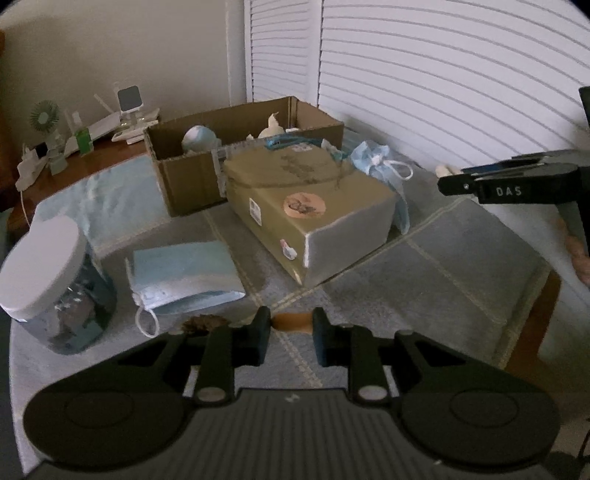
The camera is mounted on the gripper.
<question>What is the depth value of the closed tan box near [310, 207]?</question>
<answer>18.9 centimetres</answer>
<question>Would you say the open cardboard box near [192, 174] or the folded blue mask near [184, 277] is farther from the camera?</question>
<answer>the open cardboard box</answer>
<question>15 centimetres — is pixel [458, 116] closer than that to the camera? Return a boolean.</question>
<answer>false</answer>
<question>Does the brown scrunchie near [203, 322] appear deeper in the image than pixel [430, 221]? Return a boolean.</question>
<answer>false</answer>
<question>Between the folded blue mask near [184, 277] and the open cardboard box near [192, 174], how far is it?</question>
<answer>11.4 centimetres</answer>
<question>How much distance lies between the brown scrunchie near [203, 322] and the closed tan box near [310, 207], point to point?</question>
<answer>10.8 centimetres</answer>
